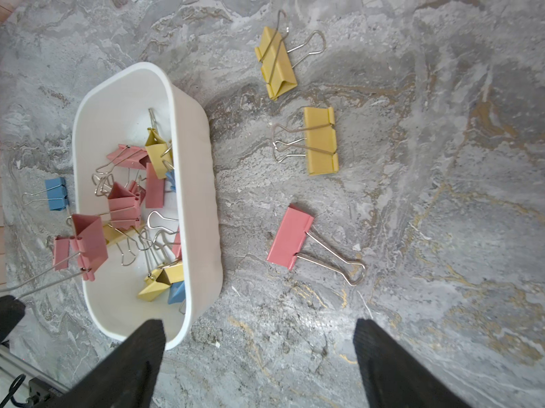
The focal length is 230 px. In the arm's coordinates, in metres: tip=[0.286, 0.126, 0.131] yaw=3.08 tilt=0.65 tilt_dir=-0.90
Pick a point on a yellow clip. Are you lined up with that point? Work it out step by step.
Yellow clip: at (156, 145)
Where the gripper would land if it went straight down: (323, 265)
Offset right in the picture ~ -0.154 m
Offset up in the picture ~ 0.104 m
Picture right, in the arm's axes = (cos(yaw), sin(yaw)) = (cos(3.08), sin(3.08)) = (-0.998, 0.062)
Picture up, in the arm's axes = (-sin(yaw), cos(yaw)) = (-0.062, -0.998)
Move = offset right * picture right + offset up * picture up = -0.154 * (-0.998, 0.062) + 0.104 * (-0.062, -0.998) = (0.147, -0.113) m
Target = tip + move = (0.286, 0.126) + (0.147, -0.113) = (0.433, 0.013) m
Length of the move = sqrt(0.147**2 + (-0.113)**2) = 0.185 m
Lined up (within 0.02 m)? 0.185 >= 0.02, so no
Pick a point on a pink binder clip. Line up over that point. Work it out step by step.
Pink binder clip: at (122, 200)
Where the gripper would land if it went straight down: (323, 265)
Offset right in the picture ~ -0.213 m
Offset up in the picture ~ 0.053 m
Picture right, in the arm's axes = (cos(yaw), sin(yaw)) = (cos(3.08), sin(3.08)) = (-0.998, 0.062)
Picture up, in the arm's axes = (-sin(yaw), cos(yaw)) = (-0.062, -0.998)
Move = offset right * picture right + offset up * picture up = -0.213 * (-0.998, 0.062) + 0.053 * (-0.062, -0.998) = (0.209, -0.066) m
Target = tip + move = (0.286, 0.126) + (0.209, -0.066) = (0.495, 0.060) m
Length of the move = sqrt(0.209**2 + (-0.066)**2) = 0.219 m
Lined up before moving (within 0.02 m)? 0.219 >= 0.02, so no
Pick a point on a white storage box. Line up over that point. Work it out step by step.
White storage box: at (111, 121)
Where the gripper would land if it went straight down: (323, 265)
Offset right in the picture ~ -0.249 m
Offset up in the picture ~ 0.144 m
Picture right, in the arm's axes = (cos(yaw), sin(yaw)) = (cos(3.08), sin(3.08)) = (-0.998, 0.062)
Picture up, in the arm's axes = (-sin(yaw), cos(yaw)) = (-0.062, -0.998)
Move = offset right * picture right + offset up * picture up = -0.249 * (-0.998, 0.062) + 0.144 * (-0.062, -0.998) = (0.240, -0.159) m
Target = tip + move = (0.286, 0.126) + (0.240, -0.159) = (0.526, -0.033) m
Length of the move = sqrt(0.240**2 + (-0.159)**2) = 0.288 m
Lined up before moving (within 0.02 m)? 0.288 >= 0.02, so no
